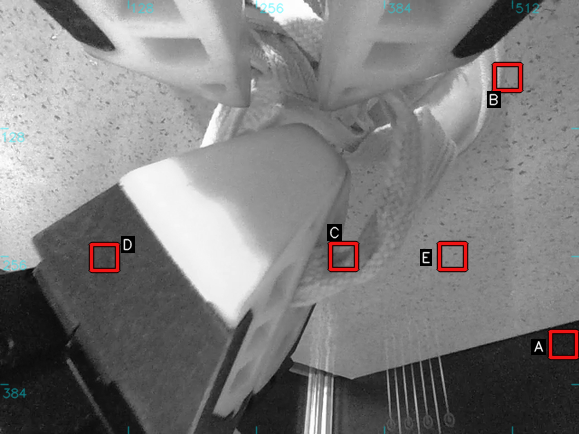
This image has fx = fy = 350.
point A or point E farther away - point A
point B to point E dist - 18.2 centimeters
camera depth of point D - 6.8 centimeters
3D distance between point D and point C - 4.9 centimeters
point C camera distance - 7.8 centimeters
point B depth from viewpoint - 19.4 centimeters
